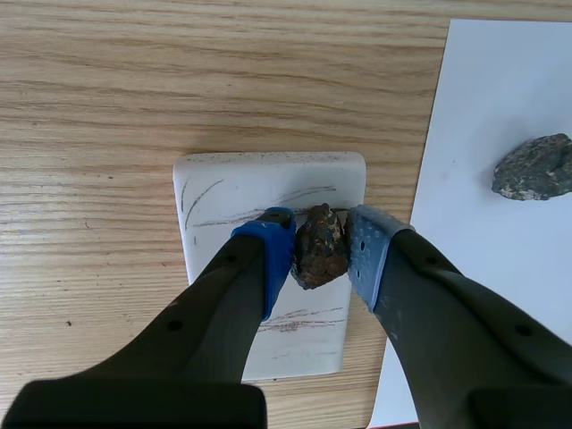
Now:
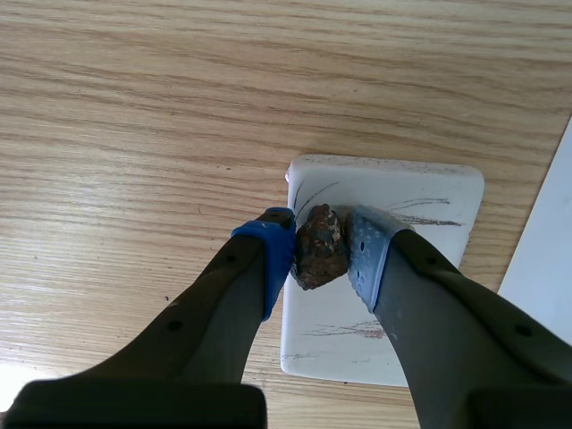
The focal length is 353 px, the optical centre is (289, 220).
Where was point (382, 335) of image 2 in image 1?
[298, 328]
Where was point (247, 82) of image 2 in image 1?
[113, 84]
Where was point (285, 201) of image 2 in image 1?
[175, 205]
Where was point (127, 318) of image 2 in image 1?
[27, 352]
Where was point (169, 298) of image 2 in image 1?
[72, 323]
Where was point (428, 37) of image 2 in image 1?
[292, 28]
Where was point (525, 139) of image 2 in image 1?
[399, 122]
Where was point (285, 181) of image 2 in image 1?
[173, 185]
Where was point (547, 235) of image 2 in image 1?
[434, 210]
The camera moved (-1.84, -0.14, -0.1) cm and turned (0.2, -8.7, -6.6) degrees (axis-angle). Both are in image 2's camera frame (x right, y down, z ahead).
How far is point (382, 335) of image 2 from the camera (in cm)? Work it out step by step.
Match in image 1: (298, 328)
Lens distortion: small
Without the rotation = (298, 328) rotated by (-0.2, 8.7, 6.6) degrees = (339, 334)
Parallax in x = 339 - 382 = -43 px
Pixels from centre = 339 - 289 = 50 px
Depth = (focal length · move right - pixels from centre · move ahead) / parallax = (353 · (-1.84) - 50 · (-0.1)) / (-43) = (-649.52 - (-5)) / (-43) = -644.52 / (-43) = 15.0 cm
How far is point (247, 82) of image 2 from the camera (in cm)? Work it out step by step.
Match in image 1: (113, 84)
Lens distortion: small
Without the rotation = (113, 84) rotated by (-0.2, 8.7, 6.6) degrees = (191, 78)
Parallax in x = 191 - 247 = -56 px
Pixels from centre = 191 - 289 = -98 px
Depth = (focal length · move right - pixels from centre · move ahead) / parallax = (353 · (-1.84) - (-98) · (-0.1)) / (-56) = (-649.52 - 9.8) / (-56) = -659.32 / (-56) = 11.8 cm
